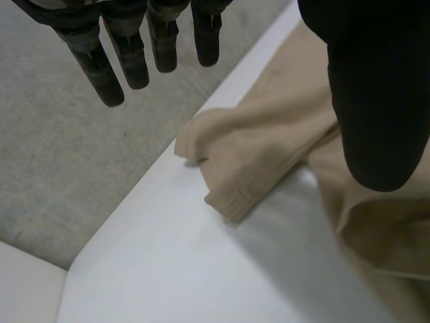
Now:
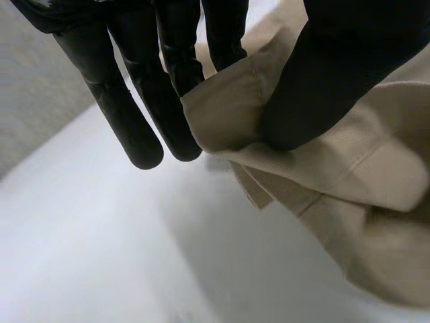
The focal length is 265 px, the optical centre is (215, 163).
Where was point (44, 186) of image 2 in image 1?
[102, 272]
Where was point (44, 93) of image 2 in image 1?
[98, 180]
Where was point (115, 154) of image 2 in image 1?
[157, 239]
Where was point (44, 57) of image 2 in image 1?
[93, 150]
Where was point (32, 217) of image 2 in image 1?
[93, 308]
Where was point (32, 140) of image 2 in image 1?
[93, 222]
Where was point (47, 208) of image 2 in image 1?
[104, 299]
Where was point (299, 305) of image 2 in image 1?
out of view
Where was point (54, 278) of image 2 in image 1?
out of view
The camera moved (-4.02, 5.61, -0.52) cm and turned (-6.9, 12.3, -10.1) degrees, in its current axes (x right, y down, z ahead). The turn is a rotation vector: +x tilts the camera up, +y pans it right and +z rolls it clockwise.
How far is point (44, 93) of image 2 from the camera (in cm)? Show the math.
Match in image 1: (98, 180)
Lens distortion: small
Without the rotation = (98, 180) rotated by (6.9, -12.3, 10.1) degrees = (23, 119)
Parallax in y = 119 - 93 = 26 px
Pixels from centre = 119 - 163 = -44 px
Depth = (focal length · move down - pixels from centre · move ahead) / parallax = (265 · 5.61 - (-44) · (-0.52)) / 26 = (1486.65 - 22.88) / 26 = 1463.77 / 26 = 56.3 cm
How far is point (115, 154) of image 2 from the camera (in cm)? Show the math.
Match in image 1: (157, 239)
Lens distortion: small
Without the rotation = (157, 239) rotated by (6.9, -12.3, 10.1) degrees = (85, 193)
Parallax in y = 193 - 154 = 39 px
Pixels from centre = 193 - 163 = 30 px
Depth = (focal length · move down - pixels from centre · move ahead) / parallax = (265 · 5.61 - 30 · (-0.52)) / 39 = (1486.65 - (-15.6)) / 39 = 1502.25 / 39 = 38.5 cm
